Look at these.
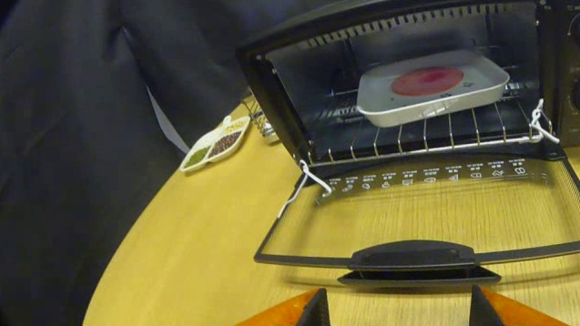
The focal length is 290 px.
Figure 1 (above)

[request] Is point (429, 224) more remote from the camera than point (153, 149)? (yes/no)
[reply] No.
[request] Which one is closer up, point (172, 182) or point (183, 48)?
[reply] Point (172, 182).
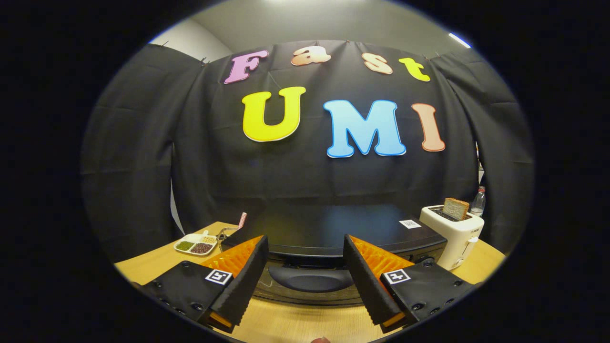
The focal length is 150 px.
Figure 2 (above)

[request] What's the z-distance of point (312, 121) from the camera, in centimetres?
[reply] 63.9 cm.
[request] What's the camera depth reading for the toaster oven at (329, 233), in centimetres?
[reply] 23.2 cm.
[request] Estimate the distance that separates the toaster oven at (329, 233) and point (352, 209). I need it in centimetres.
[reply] 14.6 cm.
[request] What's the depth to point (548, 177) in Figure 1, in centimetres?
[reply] 17.2 cm.
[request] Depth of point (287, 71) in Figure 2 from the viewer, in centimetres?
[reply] 65.1 cm.
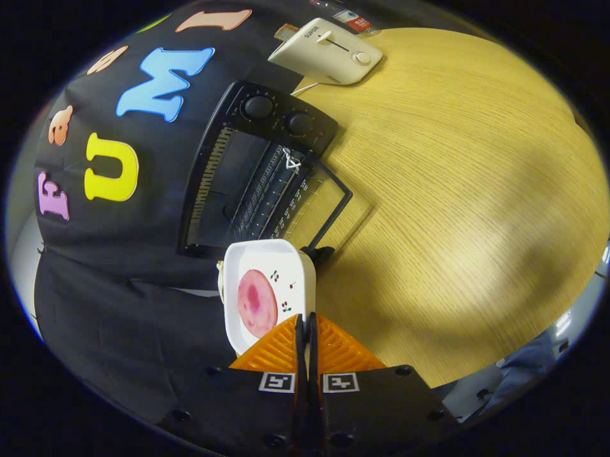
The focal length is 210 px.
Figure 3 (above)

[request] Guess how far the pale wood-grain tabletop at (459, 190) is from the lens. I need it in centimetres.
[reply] 13.5 cm.
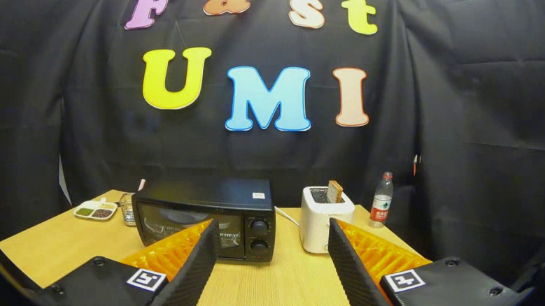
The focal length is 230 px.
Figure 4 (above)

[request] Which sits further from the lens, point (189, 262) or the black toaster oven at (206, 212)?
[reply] The black toaster oven at (206, 212).
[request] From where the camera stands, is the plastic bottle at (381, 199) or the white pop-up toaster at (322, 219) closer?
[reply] The white pop-up toaster.
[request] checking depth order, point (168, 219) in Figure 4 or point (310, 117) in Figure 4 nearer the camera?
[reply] Point (168, 219) in Figure 4.
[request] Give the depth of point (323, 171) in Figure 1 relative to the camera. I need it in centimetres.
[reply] 32.5 cm.
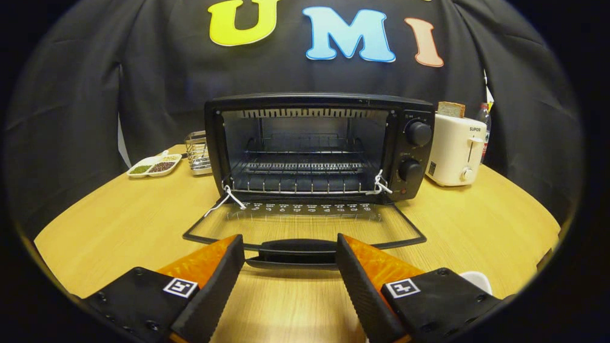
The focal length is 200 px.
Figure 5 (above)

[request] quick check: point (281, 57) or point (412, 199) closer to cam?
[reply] Point (412, 199).
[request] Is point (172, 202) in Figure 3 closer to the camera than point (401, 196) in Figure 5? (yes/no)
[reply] No.
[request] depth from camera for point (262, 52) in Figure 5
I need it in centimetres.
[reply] 59.3 cm.
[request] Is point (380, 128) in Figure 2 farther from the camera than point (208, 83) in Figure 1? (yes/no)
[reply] No.
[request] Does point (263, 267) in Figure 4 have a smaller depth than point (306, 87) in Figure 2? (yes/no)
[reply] Yes.
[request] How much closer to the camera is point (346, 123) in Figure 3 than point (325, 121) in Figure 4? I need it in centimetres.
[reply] 66.2 cm.
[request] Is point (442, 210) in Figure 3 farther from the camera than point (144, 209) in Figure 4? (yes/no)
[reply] No.
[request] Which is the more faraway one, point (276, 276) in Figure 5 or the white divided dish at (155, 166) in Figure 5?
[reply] The white divided dish at (155, 166) in Figure 5.
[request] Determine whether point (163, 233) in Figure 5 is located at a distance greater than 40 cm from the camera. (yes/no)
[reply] No.
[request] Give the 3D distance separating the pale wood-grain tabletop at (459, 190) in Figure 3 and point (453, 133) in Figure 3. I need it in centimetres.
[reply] 7.1 cm.
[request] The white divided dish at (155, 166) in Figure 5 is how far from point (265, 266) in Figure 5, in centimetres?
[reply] 51.0 cm.
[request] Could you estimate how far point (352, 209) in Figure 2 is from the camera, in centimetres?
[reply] 35.7 cm.
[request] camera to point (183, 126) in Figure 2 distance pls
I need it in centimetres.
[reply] 66.4 cm.
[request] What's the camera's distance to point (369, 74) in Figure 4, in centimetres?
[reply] 91.3 cm.
